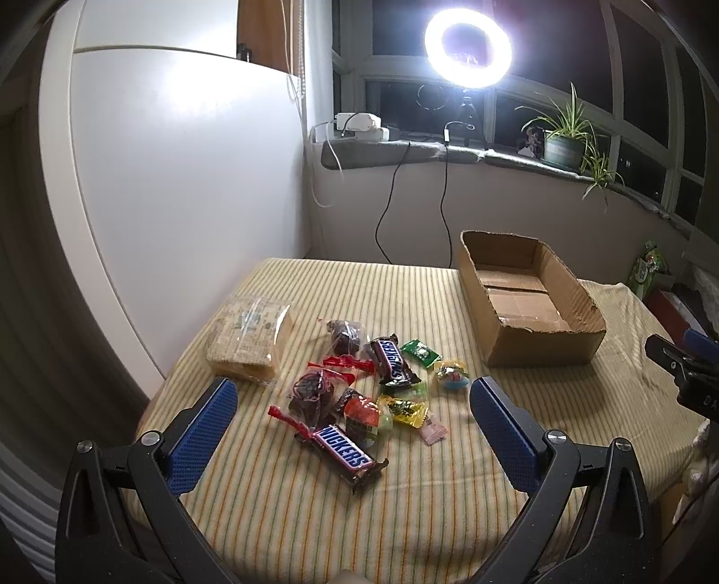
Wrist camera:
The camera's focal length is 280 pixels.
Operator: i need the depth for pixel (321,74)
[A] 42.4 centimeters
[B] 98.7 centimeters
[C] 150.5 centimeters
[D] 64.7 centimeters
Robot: [D] 64.7 centimeters
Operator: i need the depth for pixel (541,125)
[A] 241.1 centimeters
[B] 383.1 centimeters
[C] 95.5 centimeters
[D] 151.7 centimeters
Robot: [C] 95.5 centimeters
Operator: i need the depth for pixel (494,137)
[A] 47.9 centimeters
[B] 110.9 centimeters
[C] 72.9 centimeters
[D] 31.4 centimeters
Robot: [B] 110.9 centimeters
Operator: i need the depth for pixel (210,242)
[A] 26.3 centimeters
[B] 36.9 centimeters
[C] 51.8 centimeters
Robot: [B] 36.9 centimeters
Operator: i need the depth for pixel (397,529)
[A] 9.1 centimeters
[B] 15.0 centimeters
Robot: [B] 15.0 centimeters
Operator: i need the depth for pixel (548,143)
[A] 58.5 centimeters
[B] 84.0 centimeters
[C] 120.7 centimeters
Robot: [A] 58.5 centimeters
